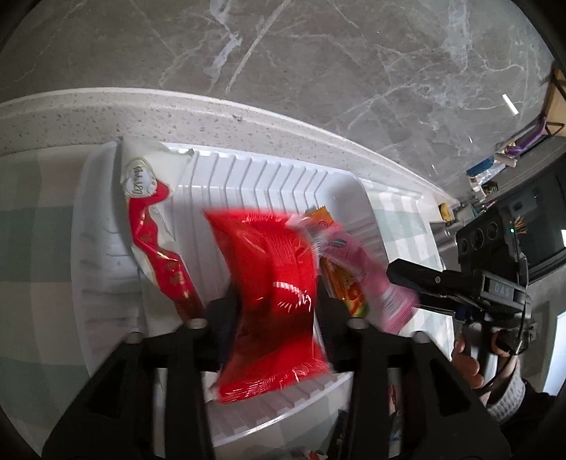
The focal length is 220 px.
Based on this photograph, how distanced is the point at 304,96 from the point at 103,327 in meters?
0.214

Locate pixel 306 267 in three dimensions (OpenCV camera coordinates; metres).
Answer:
(0.015, 0.019, 0.108)

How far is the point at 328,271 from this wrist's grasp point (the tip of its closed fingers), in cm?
7.9

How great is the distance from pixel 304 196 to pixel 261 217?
11.7 cm

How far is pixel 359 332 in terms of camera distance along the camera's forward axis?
7.0cm

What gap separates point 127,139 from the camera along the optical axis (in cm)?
11.0

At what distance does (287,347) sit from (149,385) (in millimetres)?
73

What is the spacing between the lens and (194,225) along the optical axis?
0.150 metres

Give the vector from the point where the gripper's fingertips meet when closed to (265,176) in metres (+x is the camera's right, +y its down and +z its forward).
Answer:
(-0.009, -0.080, 0.057)

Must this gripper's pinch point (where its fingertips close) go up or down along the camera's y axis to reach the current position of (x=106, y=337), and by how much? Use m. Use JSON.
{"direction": "down", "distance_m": 0.030}

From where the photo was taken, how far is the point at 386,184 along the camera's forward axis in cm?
32.8

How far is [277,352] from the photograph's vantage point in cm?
10.3

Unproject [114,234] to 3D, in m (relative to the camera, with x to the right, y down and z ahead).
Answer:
(-0.104, 0.004, 0.113)

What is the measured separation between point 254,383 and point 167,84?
19.3cm

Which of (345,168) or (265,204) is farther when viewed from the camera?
(345,168)

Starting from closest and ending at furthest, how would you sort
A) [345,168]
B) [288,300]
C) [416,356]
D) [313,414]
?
1. [416,356]
2. [288,300]
3. [313,414]
4. [345,168]

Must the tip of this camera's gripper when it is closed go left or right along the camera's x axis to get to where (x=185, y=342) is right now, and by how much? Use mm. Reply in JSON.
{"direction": "left", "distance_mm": 32}

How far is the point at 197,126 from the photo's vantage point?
13.4cm

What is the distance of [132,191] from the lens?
0.096 metres

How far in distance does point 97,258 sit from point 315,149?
0.200 meters

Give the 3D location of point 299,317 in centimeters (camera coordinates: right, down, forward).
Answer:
(1.1, 4.4, 10.2)

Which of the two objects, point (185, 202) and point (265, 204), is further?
point (265, 204)

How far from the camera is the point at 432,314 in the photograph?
32.7 cm

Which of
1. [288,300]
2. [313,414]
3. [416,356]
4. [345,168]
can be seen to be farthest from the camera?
[345,168]

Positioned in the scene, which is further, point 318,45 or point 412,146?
point 412,146

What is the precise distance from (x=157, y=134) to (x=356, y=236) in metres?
0.222

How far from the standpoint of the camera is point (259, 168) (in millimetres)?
178
